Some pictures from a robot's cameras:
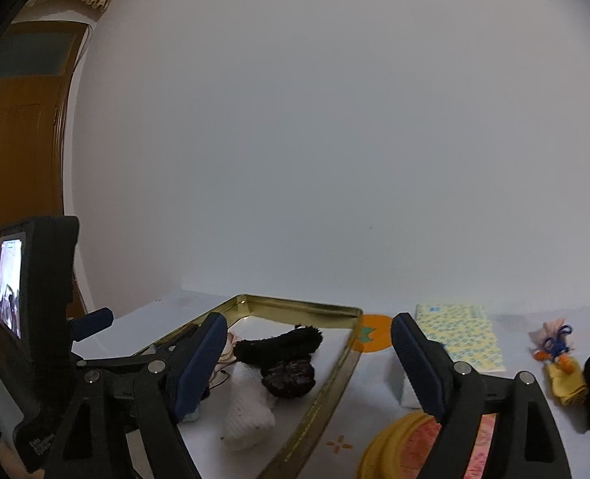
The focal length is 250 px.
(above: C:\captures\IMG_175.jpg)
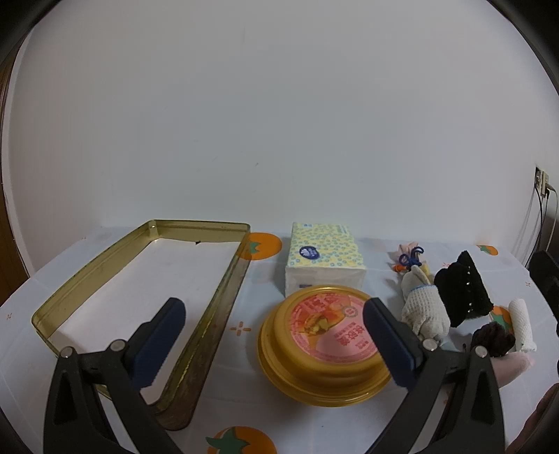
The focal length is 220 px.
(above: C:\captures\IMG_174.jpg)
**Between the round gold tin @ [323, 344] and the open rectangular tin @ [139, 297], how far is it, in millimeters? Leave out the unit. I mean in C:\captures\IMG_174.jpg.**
225

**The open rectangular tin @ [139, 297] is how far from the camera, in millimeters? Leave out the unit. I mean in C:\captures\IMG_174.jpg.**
227

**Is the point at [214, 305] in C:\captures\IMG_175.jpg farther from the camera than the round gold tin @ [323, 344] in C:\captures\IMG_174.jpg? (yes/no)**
yes

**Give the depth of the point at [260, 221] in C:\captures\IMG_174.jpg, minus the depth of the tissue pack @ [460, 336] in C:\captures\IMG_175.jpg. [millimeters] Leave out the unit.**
234

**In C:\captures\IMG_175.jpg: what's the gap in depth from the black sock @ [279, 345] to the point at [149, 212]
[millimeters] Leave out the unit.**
349

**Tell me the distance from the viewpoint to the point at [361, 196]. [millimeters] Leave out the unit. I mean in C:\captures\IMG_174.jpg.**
376

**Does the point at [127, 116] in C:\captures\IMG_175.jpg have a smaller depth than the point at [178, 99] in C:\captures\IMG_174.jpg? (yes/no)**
no

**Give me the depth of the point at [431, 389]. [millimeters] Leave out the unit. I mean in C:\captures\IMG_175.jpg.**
63

